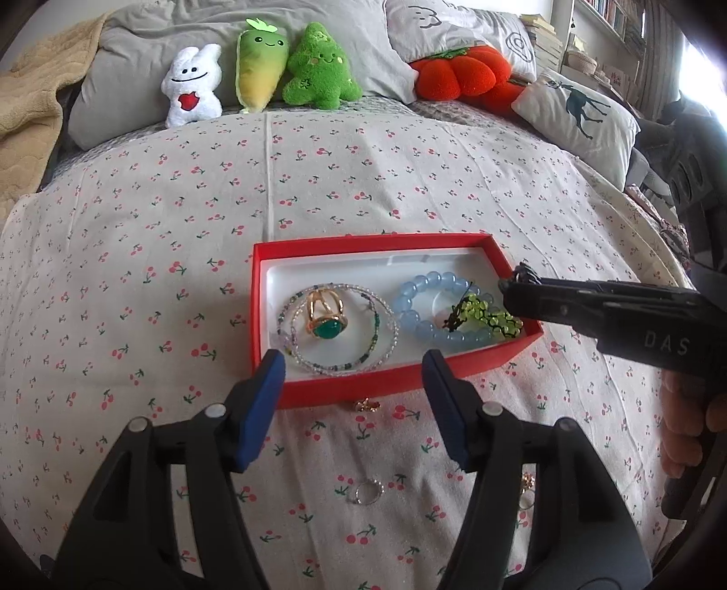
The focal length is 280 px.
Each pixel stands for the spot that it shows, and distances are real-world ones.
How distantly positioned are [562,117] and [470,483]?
0.84 metres

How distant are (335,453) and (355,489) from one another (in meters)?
0.03

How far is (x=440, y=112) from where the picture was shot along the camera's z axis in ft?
1.91

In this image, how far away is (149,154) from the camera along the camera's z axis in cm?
27.1

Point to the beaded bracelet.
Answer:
(338, 327)

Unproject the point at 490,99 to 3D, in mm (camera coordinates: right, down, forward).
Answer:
(402, -539, 602)

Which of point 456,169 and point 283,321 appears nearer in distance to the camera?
point 283,321

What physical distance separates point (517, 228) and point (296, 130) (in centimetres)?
31.4

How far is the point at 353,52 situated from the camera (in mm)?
465

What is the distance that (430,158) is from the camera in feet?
1.13

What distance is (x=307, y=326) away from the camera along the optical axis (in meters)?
0.16

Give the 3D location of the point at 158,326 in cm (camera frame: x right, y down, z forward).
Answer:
(-14.9, 3.1, 17.7)

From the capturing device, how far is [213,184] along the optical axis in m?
0.28

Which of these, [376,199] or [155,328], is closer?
[155,328]

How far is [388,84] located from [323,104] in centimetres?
23.7

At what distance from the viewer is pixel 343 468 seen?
0.14 meters

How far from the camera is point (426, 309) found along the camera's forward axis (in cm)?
17.5

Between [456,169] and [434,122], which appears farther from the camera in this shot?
[434,122]
